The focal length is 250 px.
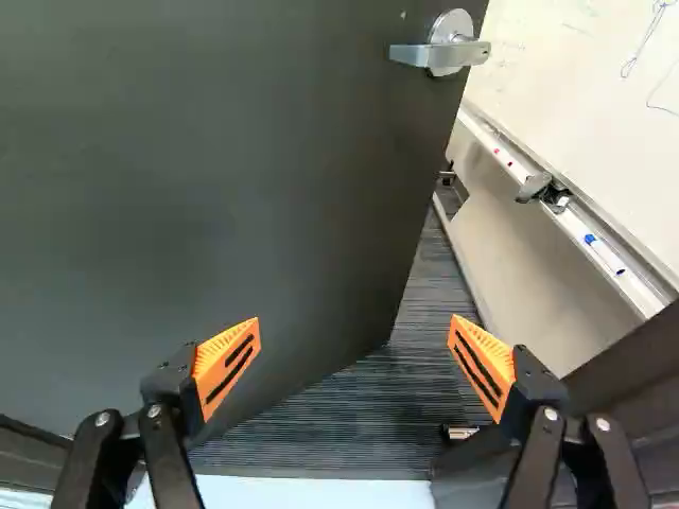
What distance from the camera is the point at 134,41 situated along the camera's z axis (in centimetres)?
22.9

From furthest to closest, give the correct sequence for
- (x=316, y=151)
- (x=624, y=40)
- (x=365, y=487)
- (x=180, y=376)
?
1. (x=365, y=487)
2. (x=624, y=40)
3. (x=316, y=151)
4. (x=180, y=376)

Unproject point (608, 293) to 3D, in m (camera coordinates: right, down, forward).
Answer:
(0.706, 0.076, 0.672)

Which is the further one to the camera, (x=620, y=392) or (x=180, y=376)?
(x=620, y=392)

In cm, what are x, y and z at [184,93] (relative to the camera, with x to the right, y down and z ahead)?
(-17.8, -18.7, 27.3)

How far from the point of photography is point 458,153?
1772mm

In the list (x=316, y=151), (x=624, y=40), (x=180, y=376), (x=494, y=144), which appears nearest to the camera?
(x=180, y=376)

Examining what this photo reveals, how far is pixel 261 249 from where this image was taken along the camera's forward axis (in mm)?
458

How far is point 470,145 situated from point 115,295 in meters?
1.814

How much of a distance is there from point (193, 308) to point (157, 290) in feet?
0.240

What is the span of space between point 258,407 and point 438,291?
964 mm

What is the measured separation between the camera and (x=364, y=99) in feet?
1.239

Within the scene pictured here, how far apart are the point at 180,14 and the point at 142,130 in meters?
0.121

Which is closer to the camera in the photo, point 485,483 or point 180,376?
point 180,376

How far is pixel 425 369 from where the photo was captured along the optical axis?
1018 millimetres

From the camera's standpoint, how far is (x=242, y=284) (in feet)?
1.596

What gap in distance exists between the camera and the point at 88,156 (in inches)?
10.39

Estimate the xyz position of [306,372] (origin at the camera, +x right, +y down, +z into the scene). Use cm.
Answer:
(-14.2, 36.8, 86.4)

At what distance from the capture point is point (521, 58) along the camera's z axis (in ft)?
2.927

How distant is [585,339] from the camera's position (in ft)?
2.416

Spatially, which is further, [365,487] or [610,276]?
[365,487]

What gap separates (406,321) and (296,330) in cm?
64.8

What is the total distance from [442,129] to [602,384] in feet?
1.513
